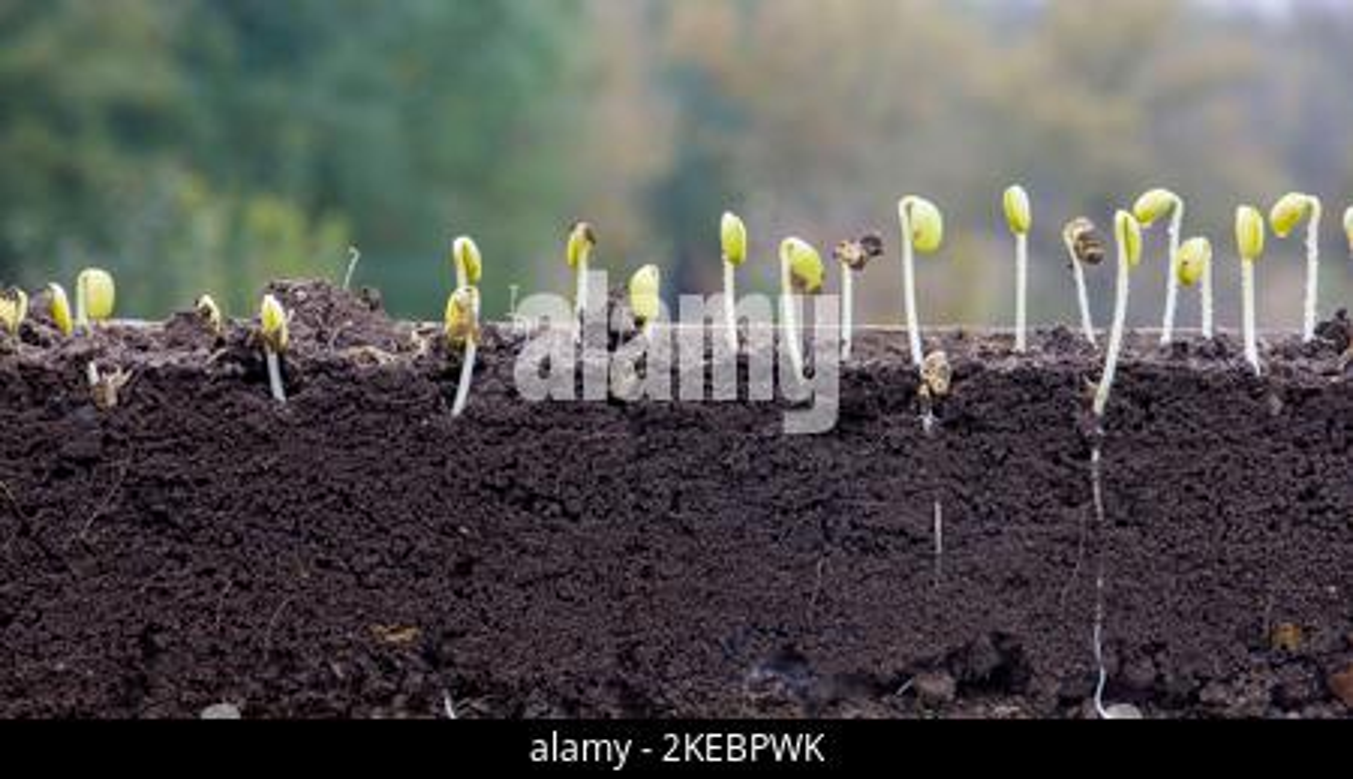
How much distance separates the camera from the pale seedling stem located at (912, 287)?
77.3 cm.
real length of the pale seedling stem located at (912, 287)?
4.2 cm.
